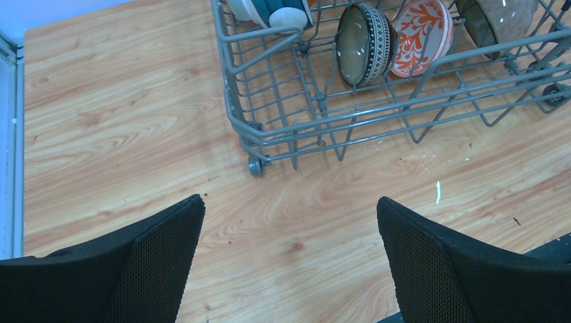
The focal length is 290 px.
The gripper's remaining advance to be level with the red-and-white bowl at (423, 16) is 36.9 centimetres.
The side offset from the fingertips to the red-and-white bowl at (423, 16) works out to 19.2 centimetres to the right.
